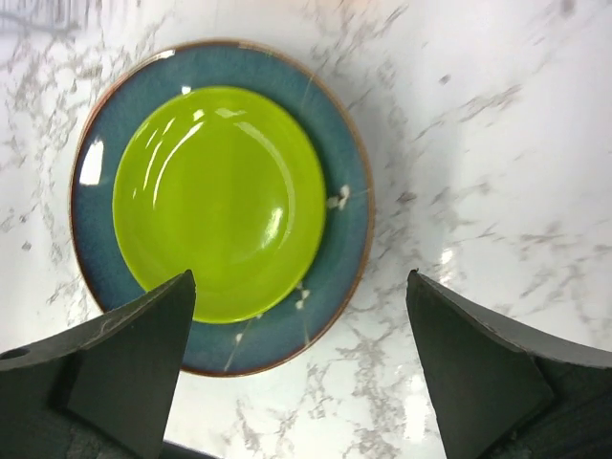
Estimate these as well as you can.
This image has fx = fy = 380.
**Question:** When you look at this picture and think about how far things are from the camera, which would you say is nearer, point (371, 347) or point (291, 98)?
**Answer:** point (291, 98)

**Question:** what depth is point (528, 24) at
In mm, please. A rough figure will do.
**Answer:** about 234 mm

**Question:** Say the depth of point (315, 173). In mm, please. A rough figure will do.
**Answer:** about 223 mm

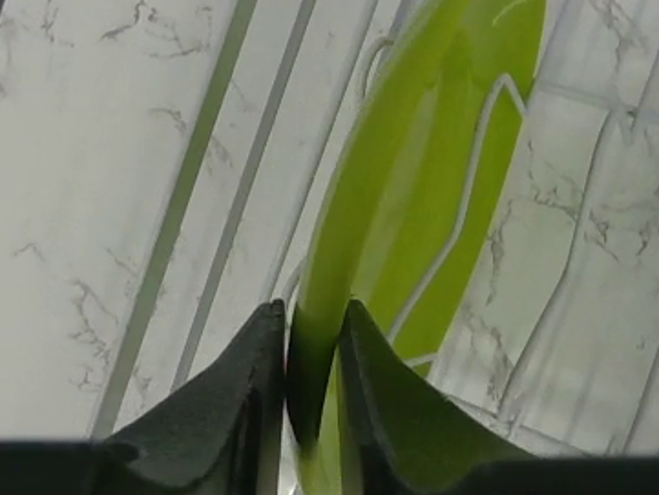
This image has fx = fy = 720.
**Question:** When you look at this picture and think about how far things are from the camera, which would you say is nearer, point (555, 326) or point (256, 388)?
**Answer:** point (256, 388)

**Question:** what depth is point (636, 344) at
In mm, please. A rough figure will do.
**Answer:** about 248 mm

**Question:** Say the depth of point (579, 157). In mm, please. A rough figure will do.
**Answer:** about 252 mm

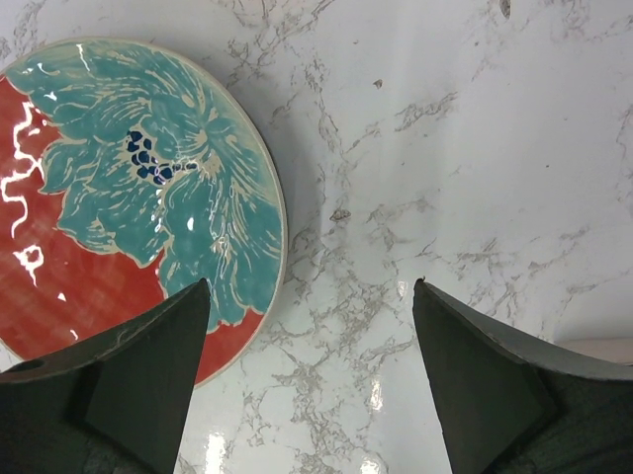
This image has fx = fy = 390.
**Question:** When you look at this picture and think about how far things are from the camera, which would you say is nearer, point (173, 18) or point (50, 406)?
**Answer:** point (50, 406)

**Question:** what depth is point (115, 378) at
In mm, please. A rough figure will do.
**Answer:** about 79 mm

**Question:** Say the depth of point (101, 227). In mm, please. A rough figure will do.
**Answer:** about 244 mm

